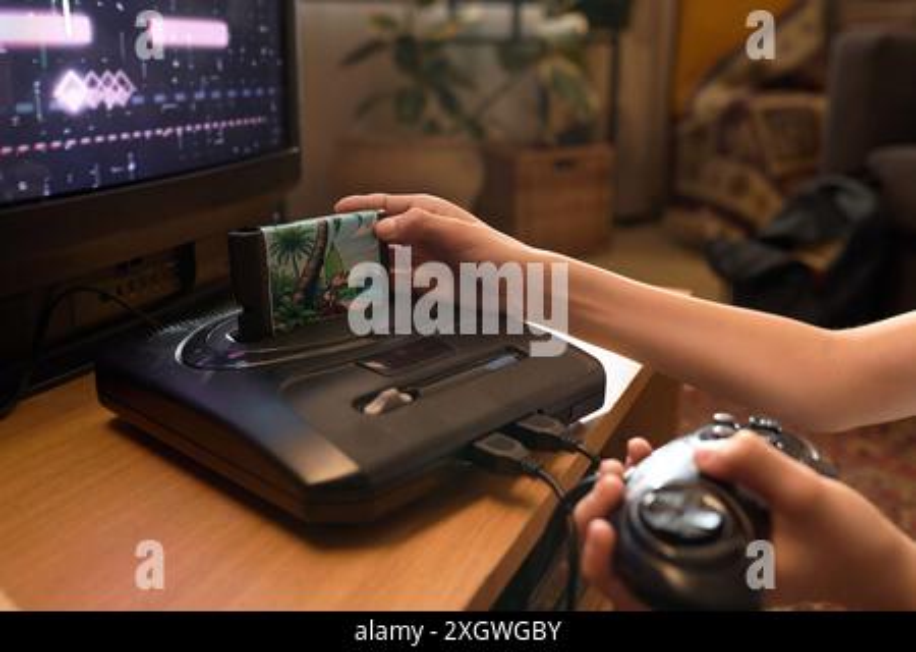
How long is the plant pot at pixel (410, 168) physically (inches)?
11.5 inches
How long is the retro game console at pixel (332, 400) physically (inches)?
11.9 inches
How far from the camera would you say the retro game console at pixel (332, 400) is (inches)?
33.4 inches
